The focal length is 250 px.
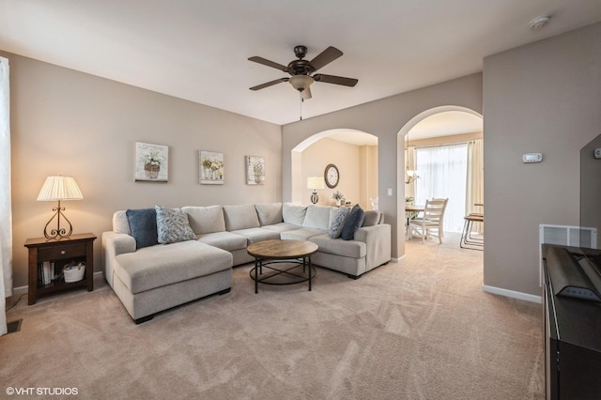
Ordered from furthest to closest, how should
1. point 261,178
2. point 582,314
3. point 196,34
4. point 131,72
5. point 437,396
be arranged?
point 261,178 > point 131,72 > point 196,34 > point 437,396 > point 582,314

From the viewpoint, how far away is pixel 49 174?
3.01 meters

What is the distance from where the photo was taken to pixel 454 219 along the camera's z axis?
6887mm

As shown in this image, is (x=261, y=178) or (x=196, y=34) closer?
(x=196, y=34)

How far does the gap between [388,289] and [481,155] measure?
523 centimetres

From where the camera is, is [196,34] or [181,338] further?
[196,34]

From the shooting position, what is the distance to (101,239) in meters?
3.32

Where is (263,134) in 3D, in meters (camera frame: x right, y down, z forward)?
(-0.80, -1.40, 5.43)

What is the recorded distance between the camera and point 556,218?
2.50m

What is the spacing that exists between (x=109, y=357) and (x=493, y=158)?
400cm

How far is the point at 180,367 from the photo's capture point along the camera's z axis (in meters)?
1.68

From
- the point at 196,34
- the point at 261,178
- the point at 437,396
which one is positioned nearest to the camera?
the point at 437,396

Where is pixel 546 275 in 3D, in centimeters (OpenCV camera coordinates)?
(161, 49, 165)

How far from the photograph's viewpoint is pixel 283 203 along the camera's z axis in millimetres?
5707

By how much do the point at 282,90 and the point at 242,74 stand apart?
696 mm

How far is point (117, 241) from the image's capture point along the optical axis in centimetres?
279

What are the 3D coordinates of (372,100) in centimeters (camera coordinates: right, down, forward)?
(121, -167, 426)

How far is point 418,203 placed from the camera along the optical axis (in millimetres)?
7559

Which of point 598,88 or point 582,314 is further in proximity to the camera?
point 598,88

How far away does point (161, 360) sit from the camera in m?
1.75

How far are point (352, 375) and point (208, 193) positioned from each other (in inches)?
148

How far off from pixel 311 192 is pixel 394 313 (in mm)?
4424

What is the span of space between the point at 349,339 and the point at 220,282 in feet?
4.94
